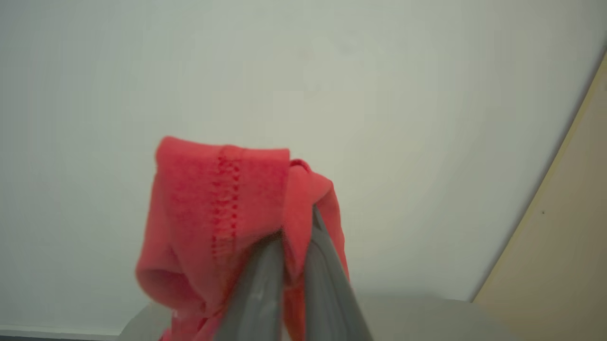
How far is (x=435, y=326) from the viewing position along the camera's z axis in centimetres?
57.0

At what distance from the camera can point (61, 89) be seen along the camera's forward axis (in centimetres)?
43.3

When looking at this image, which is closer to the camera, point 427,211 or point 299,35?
point 299,35

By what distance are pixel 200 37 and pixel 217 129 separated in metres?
0.179

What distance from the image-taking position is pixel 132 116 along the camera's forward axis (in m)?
0.475

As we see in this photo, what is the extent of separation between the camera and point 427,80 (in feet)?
1.649

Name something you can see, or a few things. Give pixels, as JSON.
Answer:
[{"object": "hanging garment", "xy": [218, 208]}]

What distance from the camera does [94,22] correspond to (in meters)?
0.403

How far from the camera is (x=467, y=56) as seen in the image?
18.96 inches

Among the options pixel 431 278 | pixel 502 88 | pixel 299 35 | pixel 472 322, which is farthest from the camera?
pixel 431 278

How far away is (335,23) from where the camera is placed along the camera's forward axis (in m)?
0.442

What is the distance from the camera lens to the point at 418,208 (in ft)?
2.120

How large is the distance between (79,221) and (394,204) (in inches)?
31.28

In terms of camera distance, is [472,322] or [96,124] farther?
[472,322]

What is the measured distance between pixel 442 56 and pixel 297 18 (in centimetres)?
31.7

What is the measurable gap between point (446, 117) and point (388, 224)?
1.028ft

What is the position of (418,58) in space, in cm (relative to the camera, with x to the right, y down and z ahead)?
(24.3, -27.7, 47.9)

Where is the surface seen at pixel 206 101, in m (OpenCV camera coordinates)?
(-0.208, -0.187, 0.485)
